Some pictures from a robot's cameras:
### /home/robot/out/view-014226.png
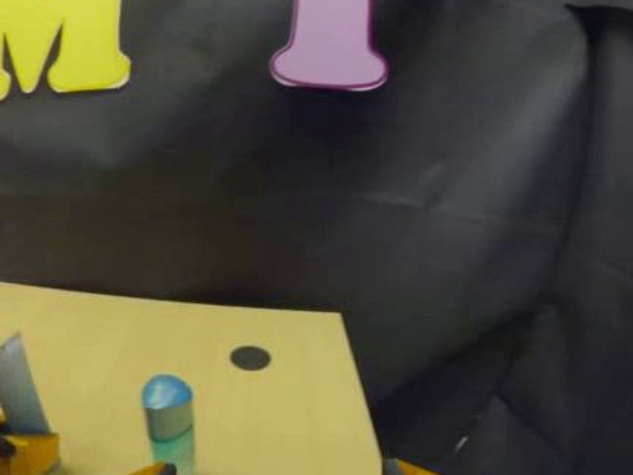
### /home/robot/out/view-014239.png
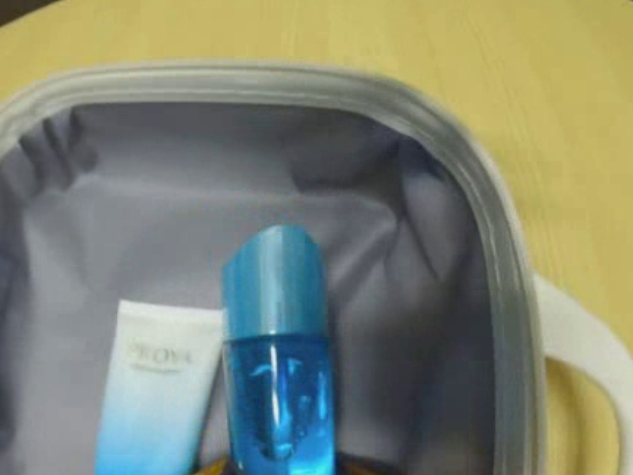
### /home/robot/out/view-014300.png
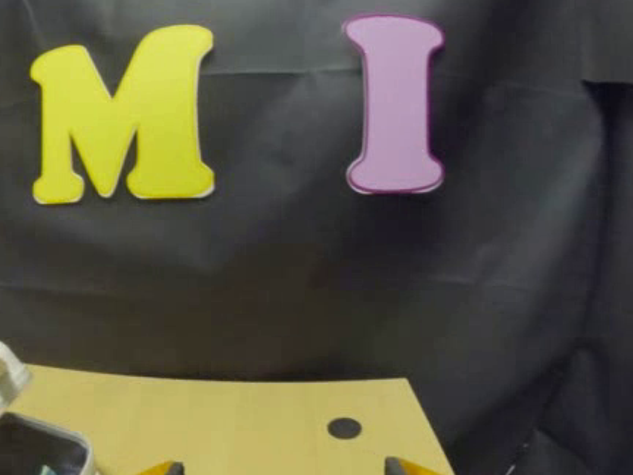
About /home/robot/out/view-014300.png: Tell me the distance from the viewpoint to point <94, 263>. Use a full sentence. Measured from the camera, point <94, 263> is 80.4 cm away.
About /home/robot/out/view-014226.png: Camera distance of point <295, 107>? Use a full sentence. Measured from the camera, point <295, 107> is 69.6 cm away.
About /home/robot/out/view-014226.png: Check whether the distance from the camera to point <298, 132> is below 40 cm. Nope
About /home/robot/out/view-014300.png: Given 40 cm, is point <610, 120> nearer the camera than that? Nope
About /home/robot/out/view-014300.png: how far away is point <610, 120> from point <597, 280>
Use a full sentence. A string stretched from point <597, 280> to point <610, 120> would measure 42.4 cm.
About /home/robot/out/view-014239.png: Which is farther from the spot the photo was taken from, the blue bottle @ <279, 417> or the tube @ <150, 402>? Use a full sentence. Between the blue bottle @ <279, 417> and the tube @ <150, 402>, the greater distance from the camera belongs to the tube.
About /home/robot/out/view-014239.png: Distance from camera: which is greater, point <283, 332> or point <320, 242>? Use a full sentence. Ranking point <283, 332> and point <320, 242> by depth, the farther comes out as point <320, 242>.
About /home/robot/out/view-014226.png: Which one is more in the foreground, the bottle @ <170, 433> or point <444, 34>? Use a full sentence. Of the bottle @ <170, 433> and point <444, 34>, the lower depth value goes to the bottle @ <170, 433>.
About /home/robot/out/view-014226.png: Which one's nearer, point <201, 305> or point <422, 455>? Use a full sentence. Between point <201, 305> and point <422, 455>, the one more in the foreground is point <201, 305>.
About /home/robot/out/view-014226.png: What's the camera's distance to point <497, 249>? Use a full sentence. Point <497, 249> is at a depth of 85.0 cm.
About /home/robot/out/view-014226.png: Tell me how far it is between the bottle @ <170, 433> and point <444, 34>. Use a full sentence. distance from the bottle @ <170, 433> to point <444, 34> is roughly 75.9 cm
